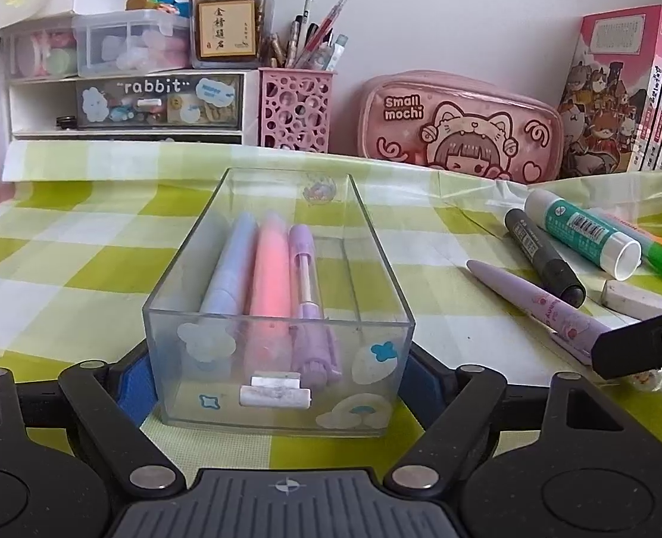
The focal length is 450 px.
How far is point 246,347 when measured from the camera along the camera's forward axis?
0.374ft

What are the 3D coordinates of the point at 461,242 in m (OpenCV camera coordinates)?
(0.090, -0.018, 0.296)

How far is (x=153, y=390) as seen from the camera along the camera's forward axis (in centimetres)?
12.0

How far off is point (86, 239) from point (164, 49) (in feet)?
0.617

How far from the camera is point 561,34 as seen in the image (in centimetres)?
44.3

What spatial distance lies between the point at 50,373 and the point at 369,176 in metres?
0.287

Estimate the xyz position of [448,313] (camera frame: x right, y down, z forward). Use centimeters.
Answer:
(5.7, 2.2, 21.0)

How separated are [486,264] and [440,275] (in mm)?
28

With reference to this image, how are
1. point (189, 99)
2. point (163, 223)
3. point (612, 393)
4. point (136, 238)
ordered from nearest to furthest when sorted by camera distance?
point (612, 393), point (136, 238), point (163, 223), point (189, 99)

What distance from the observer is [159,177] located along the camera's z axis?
319mm

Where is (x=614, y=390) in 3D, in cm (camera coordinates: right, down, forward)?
(12.2, 5.3, 15.7)

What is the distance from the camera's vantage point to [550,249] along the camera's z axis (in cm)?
25.3

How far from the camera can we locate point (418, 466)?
0.210 feet

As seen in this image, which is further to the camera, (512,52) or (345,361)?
(512,52)

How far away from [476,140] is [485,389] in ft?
1.210

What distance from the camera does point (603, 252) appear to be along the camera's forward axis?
261 millimetres

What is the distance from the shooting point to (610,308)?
222 mm

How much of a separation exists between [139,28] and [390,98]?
23.3 cm

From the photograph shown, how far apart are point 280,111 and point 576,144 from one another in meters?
0.333

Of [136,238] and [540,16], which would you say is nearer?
[136,238]

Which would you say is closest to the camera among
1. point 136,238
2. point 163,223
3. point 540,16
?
point 136,238

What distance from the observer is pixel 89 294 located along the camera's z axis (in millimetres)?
192

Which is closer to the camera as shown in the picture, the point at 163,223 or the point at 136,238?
the point at 136,238
